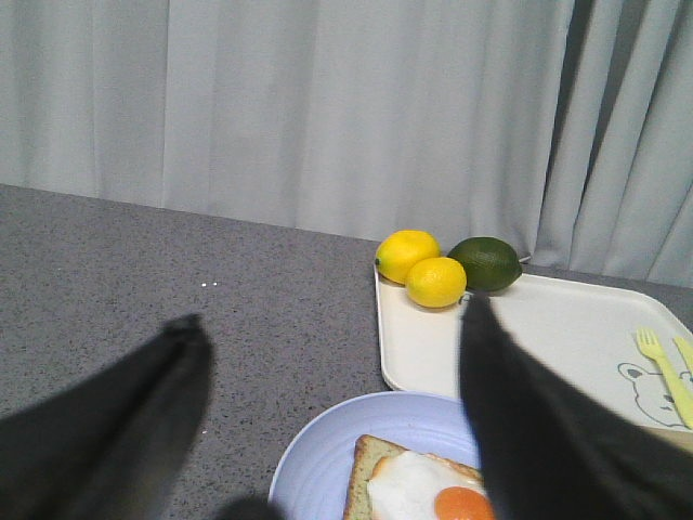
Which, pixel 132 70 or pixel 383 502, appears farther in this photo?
pixel 132 70

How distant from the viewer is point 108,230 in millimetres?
664

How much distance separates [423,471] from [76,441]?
1.077 ft

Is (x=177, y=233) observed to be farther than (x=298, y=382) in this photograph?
Yes

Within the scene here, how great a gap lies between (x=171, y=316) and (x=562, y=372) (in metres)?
0.40

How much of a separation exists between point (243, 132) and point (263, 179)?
0.07 meters

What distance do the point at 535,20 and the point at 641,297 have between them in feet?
1.26

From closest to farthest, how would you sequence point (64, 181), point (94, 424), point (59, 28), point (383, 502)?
point (94, 424), point (383, 502), point (59, 28), point (64, 181)

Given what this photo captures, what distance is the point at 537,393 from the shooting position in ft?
0.28

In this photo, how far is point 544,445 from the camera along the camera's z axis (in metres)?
0.08

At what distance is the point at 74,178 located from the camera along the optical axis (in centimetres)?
73.1

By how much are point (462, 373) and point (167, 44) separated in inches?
25.74

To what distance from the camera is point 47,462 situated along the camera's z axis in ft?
0.21

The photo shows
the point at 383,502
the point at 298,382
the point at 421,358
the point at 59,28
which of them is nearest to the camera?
the point at 383,502

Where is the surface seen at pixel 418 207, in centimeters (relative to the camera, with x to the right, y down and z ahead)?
(10.0, -4.0, 74.5)

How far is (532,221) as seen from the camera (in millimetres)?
737

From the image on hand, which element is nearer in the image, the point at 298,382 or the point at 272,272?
the point at 298,382

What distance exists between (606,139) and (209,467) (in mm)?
616

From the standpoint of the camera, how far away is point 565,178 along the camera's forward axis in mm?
713

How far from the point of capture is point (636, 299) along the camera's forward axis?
0.71 meters

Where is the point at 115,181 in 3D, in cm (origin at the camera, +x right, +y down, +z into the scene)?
(-31.8, -7.4, 73.1)

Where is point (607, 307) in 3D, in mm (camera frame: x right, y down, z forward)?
(337, 92, 691)

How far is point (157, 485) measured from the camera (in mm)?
84
